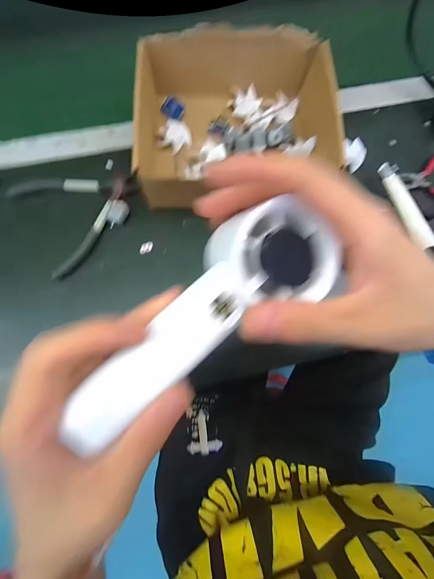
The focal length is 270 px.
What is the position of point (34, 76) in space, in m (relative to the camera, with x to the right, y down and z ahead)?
(-0.463, -0.539, 0.696)

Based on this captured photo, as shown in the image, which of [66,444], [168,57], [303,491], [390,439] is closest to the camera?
[66,444]

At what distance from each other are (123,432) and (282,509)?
227 mm

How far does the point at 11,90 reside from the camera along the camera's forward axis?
0.67 m

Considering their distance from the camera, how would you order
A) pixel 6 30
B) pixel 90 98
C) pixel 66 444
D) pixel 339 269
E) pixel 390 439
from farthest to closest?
pixel 90 98
pixel 6 30
pixel 390 439
pixel 339 269
pixel 66 444

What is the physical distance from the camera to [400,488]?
26.3 centimetres

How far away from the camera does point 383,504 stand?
25.6 cm

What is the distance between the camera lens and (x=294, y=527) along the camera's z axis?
0.25m

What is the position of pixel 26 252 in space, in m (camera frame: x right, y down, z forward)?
(-0.220, -0.042, 0.316)

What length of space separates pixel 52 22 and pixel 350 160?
812 millimetres

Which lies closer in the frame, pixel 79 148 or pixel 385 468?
pixel 79 148

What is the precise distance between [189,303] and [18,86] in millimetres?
880

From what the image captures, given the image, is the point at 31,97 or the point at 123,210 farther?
the point at 31,97

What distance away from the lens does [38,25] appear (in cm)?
65.3

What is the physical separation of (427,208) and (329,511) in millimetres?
351

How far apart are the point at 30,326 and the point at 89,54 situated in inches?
32.19

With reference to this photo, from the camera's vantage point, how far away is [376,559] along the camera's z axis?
0.644ft

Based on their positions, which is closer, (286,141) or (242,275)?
(242,275)

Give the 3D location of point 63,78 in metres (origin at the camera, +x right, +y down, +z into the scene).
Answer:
(-0.414, -0.568, 0.738)

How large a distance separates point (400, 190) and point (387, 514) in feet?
1.09

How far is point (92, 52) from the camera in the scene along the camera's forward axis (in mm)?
744

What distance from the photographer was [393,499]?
0.836 ft

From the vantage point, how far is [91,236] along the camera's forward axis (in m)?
0.31
